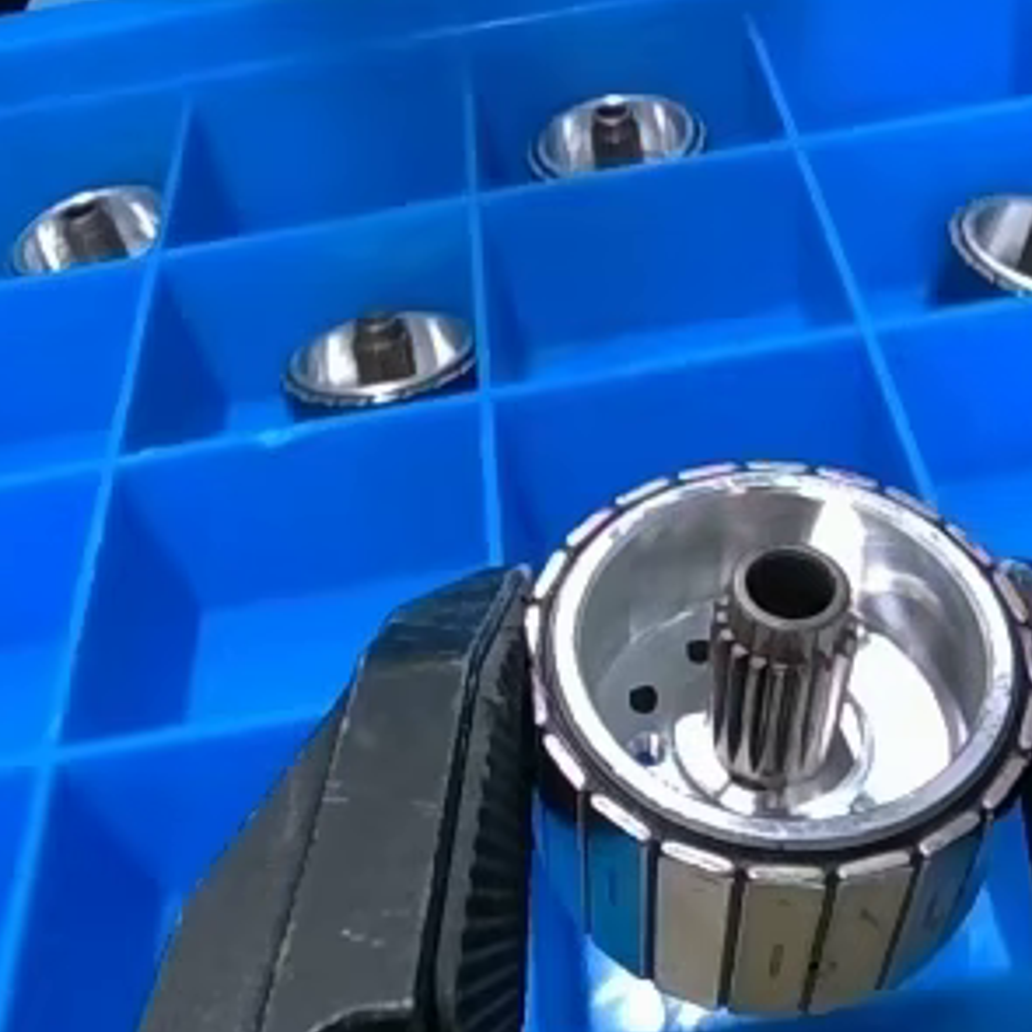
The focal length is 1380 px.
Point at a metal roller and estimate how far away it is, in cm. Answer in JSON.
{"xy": [788, 680], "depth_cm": 8.3}
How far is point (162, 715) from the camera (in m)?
0.185
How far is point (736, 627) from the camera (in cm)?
8.4
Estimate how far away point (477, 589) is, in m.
0.093
